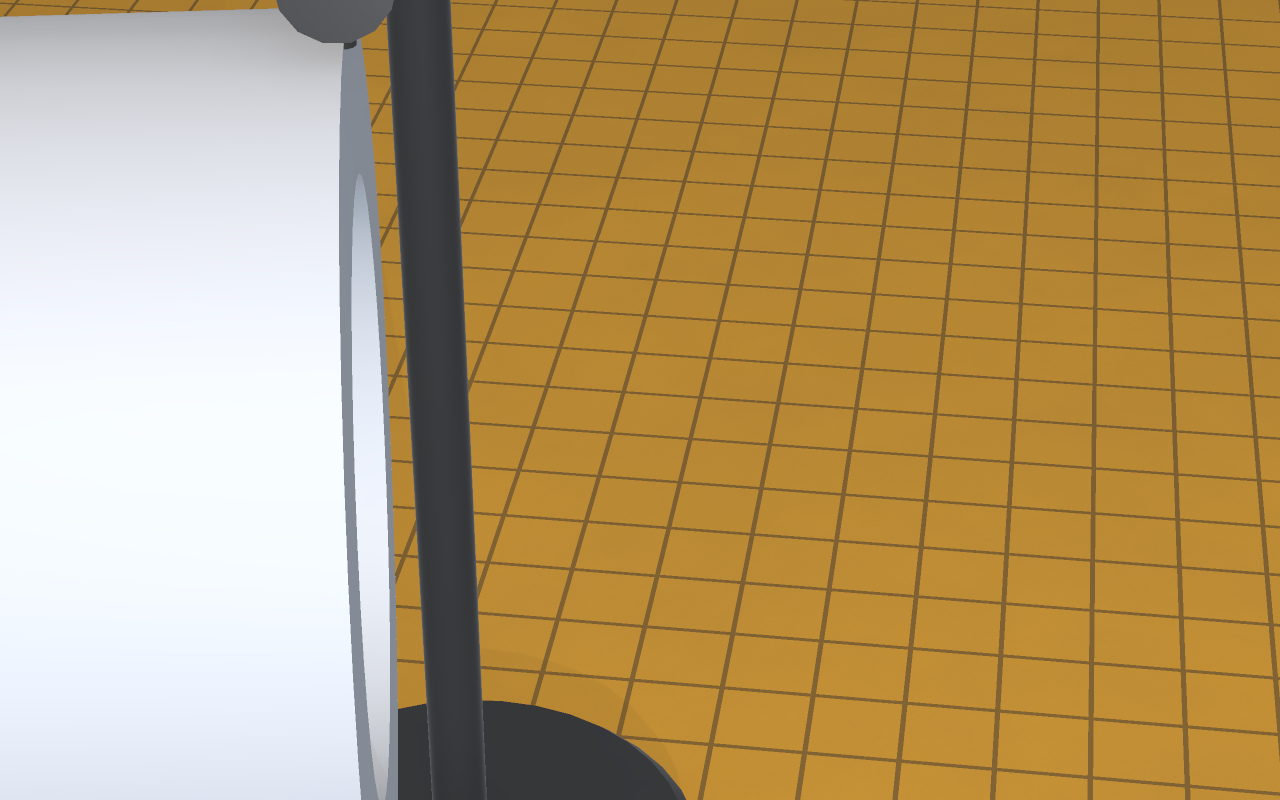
Estimate depth: the spot at pixel (620, 385). 30.5 in.
Estimate depth: the spot at pixel (131, 391). 10.8 in.
Estimate depth: the spot at pixel (984, 178). 34.7 in.
Estimate depth: the spot at pixel (920, 83). 37.1 in.
Estimate depth: the spot at pixel (158, 407). 10.8 in.
Estimate depth: the spot at pixel (1067, 57). 37.8 in.
